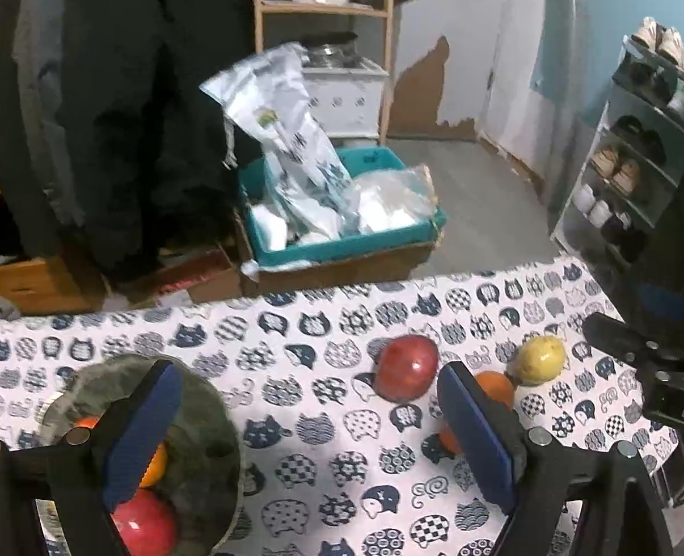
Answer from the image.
The red apple at (x=408, y=368) closer than 200 mm to the lens? (Y/N)

N

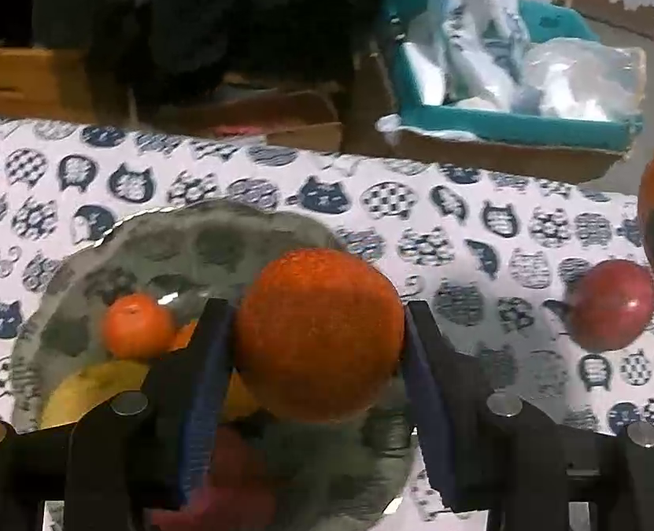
The spot at (x=554, y=380) closer than 670 mm to the lens? (Y/N)

Y

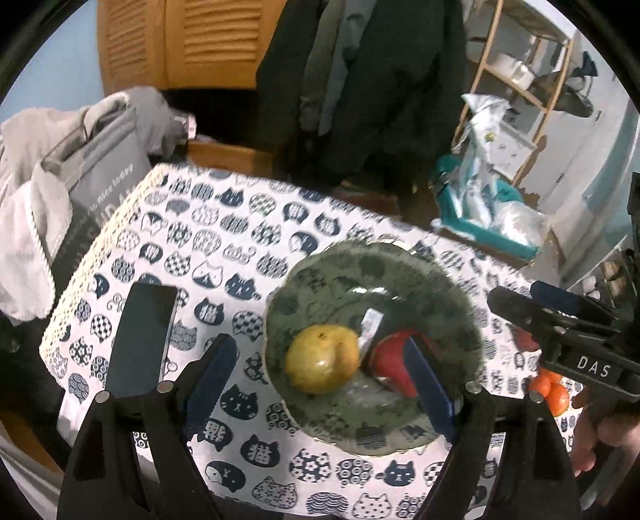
The yellow pear at (x=322, y=359) closer than 100 mm to the lens? (Y/N)

N

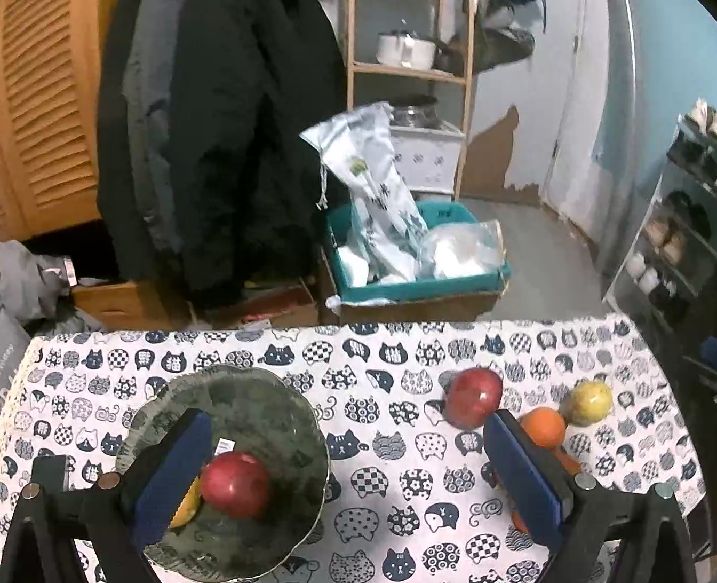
The yellow-green round fruit at (x=589, y=403) closer than 210 mm to the lens? (Y/N)

N

